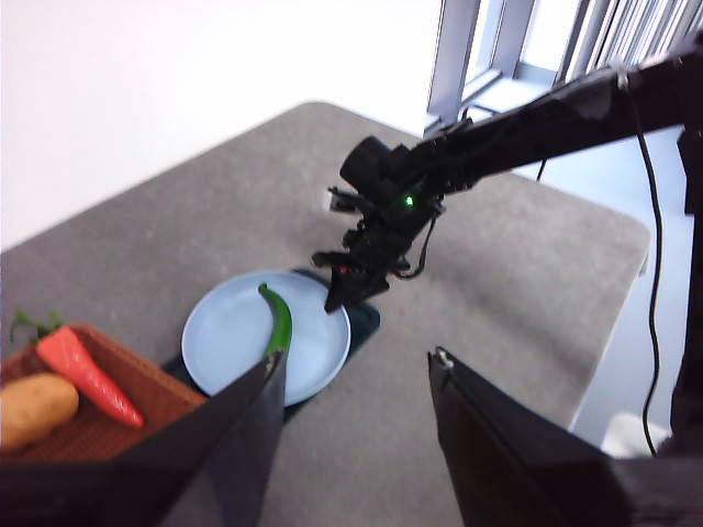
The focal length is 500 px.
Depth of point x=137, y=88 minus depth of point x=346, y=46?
Roughly -391mm.
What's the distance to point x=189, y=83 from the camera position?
Roughly 883mm.
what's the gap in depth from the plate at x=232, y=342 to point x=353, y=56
Roughly 589mm.
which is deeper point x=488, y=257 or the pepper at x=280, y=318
Point x=488, y=257.
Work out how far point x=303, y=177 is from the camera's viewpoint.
Roughly 941mm.
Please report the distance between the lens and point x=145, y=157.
Roughly 882mm.
